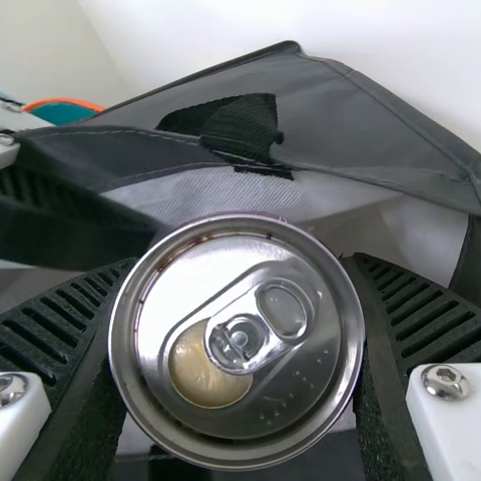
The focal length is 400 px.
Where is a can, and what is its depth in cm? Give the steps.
Position in the image: (236, 335)
Edge pixels: (109, 341), (363, 341)
Apparent size = 363 - 109 = 254 px
True size ≈ 5.3 cm
Distance from the camera = focal length * true size / apparent size = 400 * 5.3 / 254 = 8.3 cm
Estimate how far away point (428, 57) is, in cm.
35.2
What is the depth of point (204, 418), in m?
0.08
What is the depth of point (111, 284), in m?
0.10
